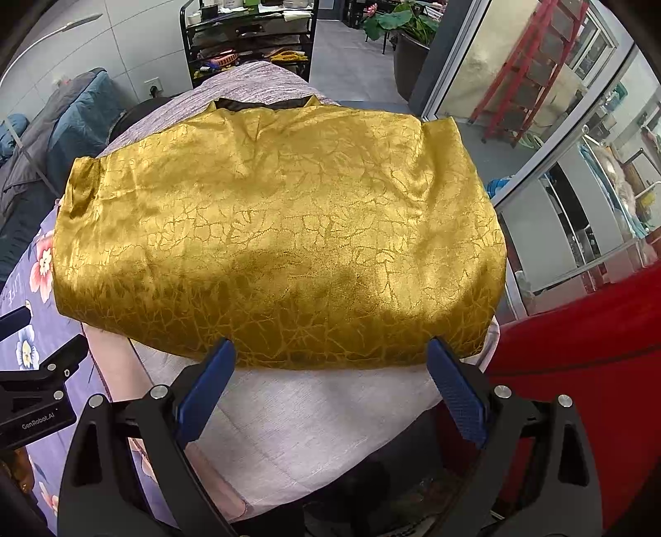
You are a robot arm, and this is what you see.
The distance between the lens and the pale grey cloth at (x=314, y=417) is 26 cm.
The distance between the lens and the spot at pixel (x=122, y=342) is 27 cm.
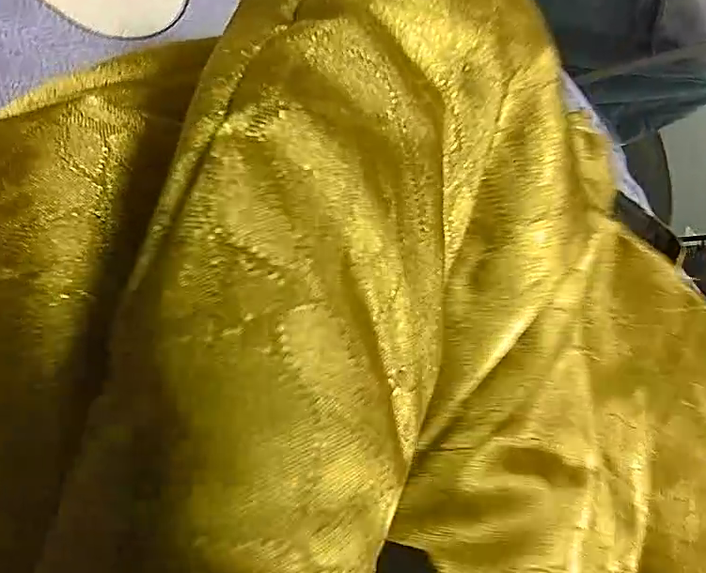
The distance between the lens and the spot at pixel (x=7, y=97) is 11 cm.
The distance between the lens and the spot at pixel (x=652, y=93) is 74 cm.
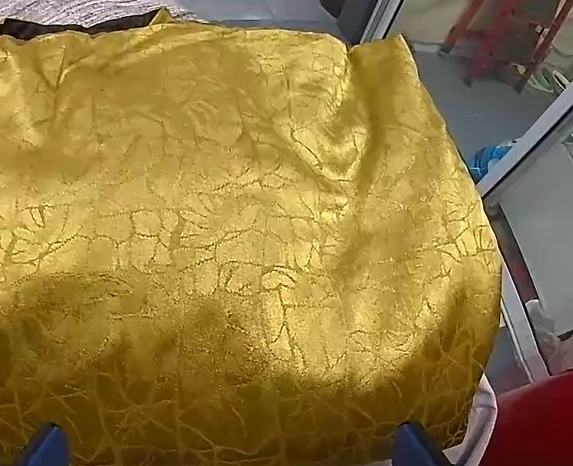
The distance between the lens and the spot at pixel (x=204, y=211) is 19 cm.
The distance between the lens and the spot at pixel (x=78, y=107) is 20 cm.
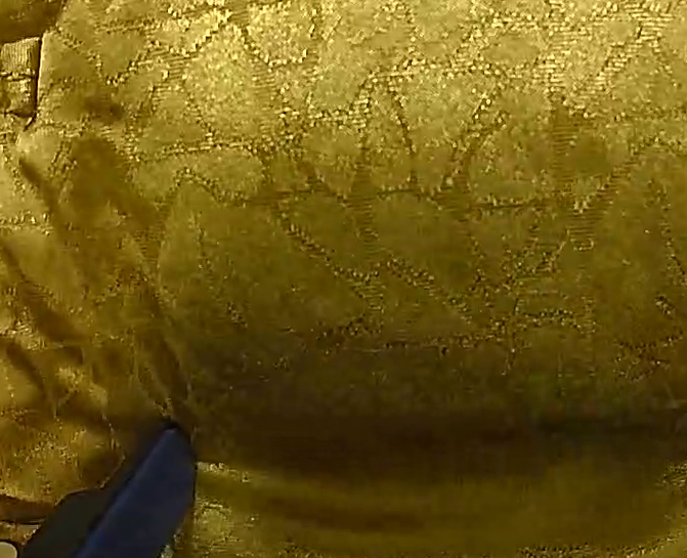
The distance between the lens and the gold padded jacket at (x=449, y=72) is 9 cm.
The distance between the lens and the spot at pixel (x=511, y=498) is 11 cm.
